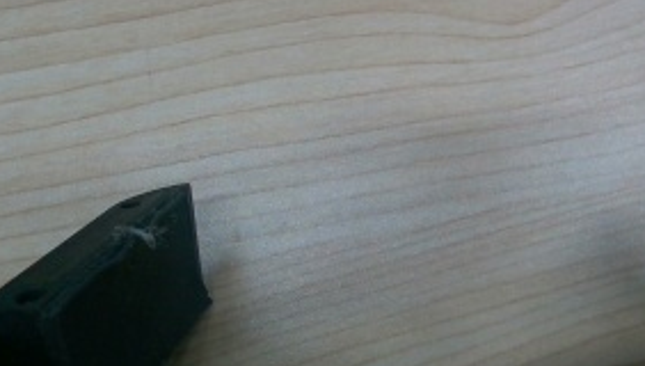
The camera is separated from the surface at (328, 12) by 13.0 centimeters.
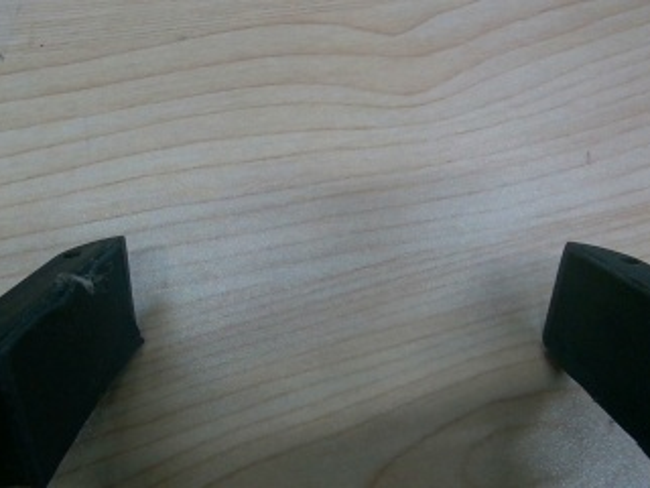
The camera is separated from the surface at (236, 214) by 10.9 centimeters.
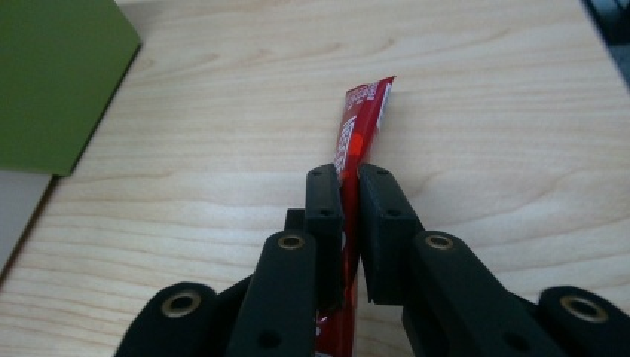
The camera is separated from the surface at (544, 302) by 5.5 centimeters.
